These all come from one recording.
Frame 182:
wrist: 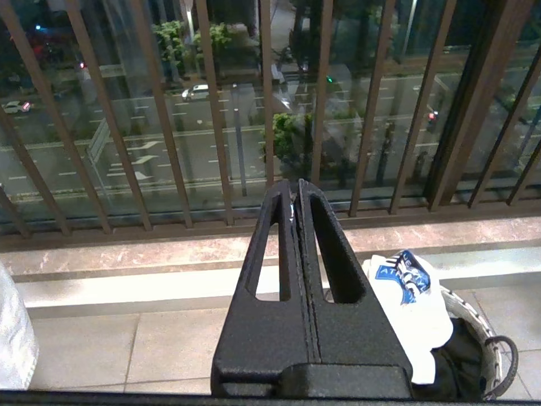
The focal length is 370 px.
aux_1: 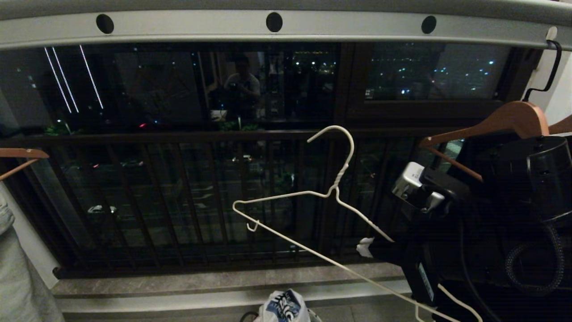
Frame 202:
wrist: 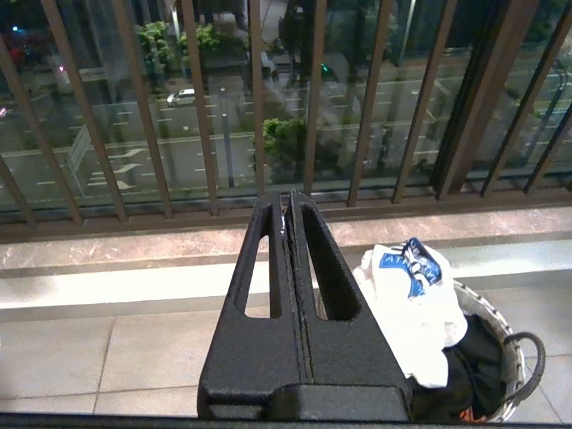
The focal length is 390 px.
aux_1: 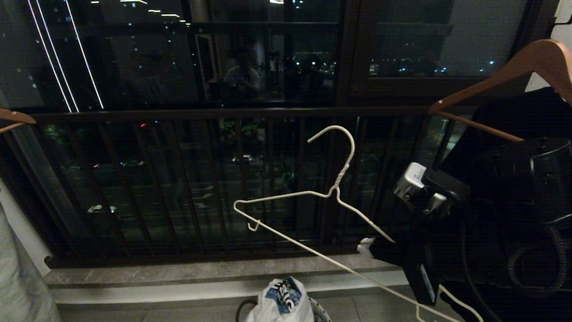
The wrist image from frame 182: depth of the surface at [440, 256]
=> Around 1222 mm.
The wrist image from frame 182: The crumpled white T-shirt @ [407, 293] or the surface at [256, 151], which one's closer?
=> Pretty sure it's the crumpled white T-shirt @ [407, 293].
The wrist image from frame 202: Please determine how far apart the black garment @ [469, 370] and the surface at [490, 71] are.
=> Close to 634 mm.
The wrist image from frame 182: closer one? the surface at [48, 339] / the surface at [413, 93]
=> The surface at [413, 93] is in front.
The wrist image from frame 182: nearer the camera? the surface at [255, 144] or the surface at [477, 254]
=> Should be the surface at [255, 144].
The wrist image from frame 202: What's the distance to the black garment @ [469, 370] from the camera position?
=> Around 782 mm.
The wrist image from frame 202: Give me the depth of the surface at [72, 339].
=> It's roughly 1136 mm from the lens.
